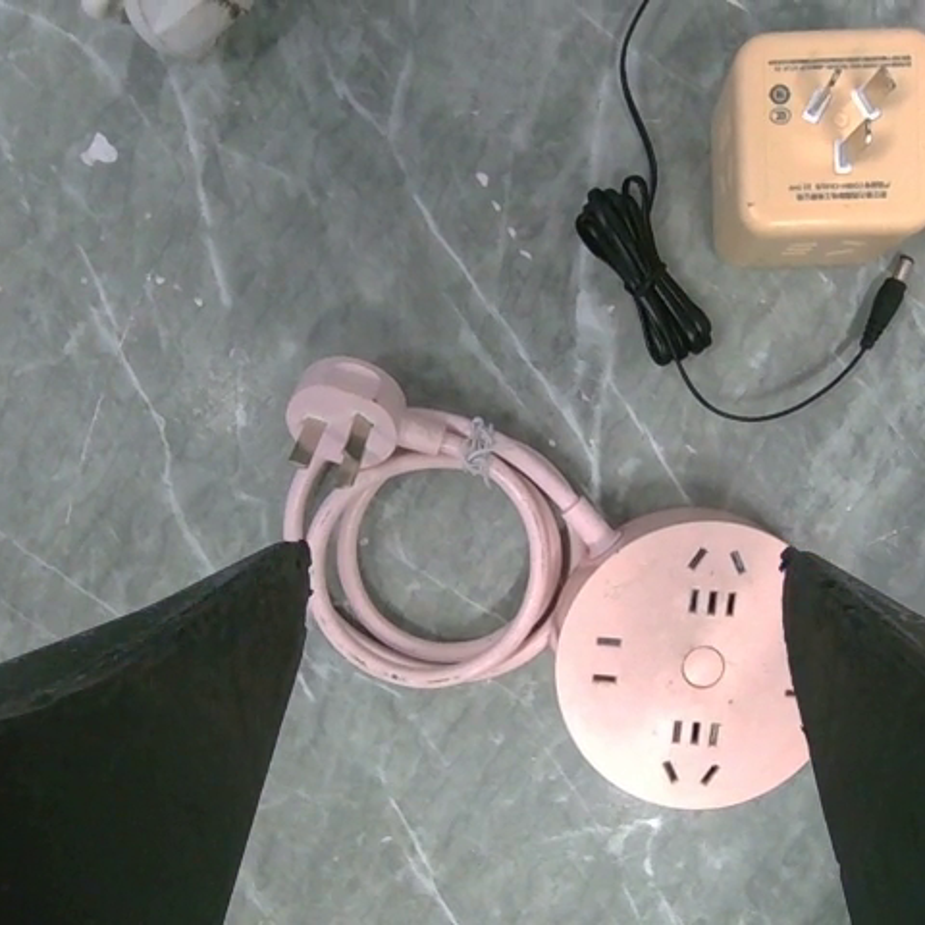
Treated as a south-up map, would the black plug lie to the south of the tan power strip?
no

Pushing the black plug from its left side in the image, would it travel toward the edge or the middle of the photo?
the edge

